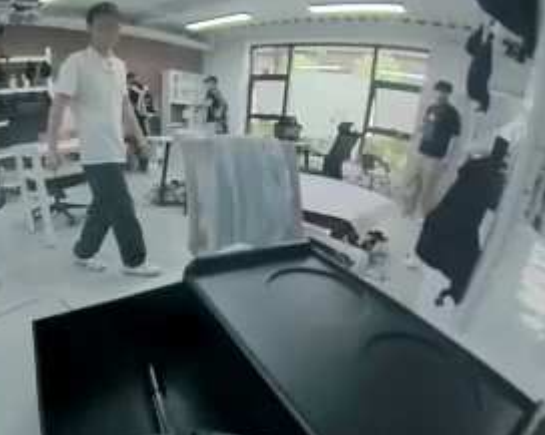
The thin pen at (x=155, y=393) is at a depth of 198 millimetres.
The distance from the camera to the box at (x=117, y=359) is 207 millimetres.
As for pixel (x=139, y=207) and pixel (x=247, y=205), the farther away is pixel (x=139, y=207).
